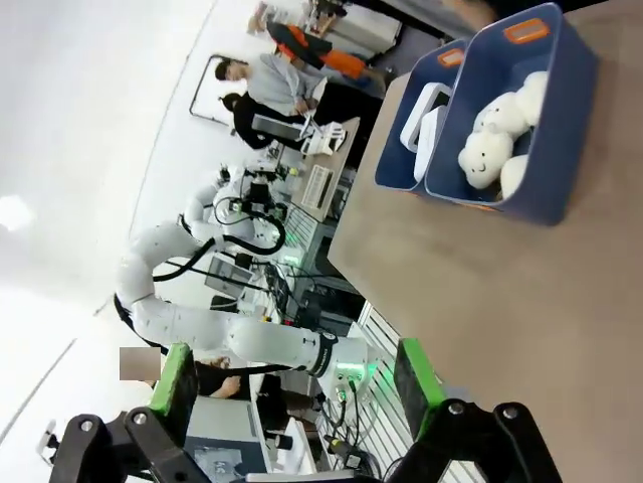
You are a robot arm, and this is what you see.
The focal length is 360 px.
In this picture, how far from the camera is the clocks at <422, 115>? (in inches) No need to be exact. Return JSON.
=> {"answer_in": 24}
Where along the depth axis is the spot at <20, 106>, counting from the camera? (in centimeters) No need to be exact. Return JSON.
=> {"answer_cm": 330}
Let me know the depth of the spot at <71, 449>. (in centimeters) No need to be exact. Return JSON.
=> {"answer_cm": 7}
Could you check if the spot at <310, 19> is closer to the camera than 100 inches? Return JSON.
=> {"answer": false}
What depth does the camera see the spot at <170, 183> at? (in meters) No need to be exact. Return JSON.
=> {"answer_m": 4.16}
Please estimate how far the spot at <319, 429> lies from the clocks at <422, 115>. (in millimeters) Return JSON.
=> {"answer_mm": 1034}
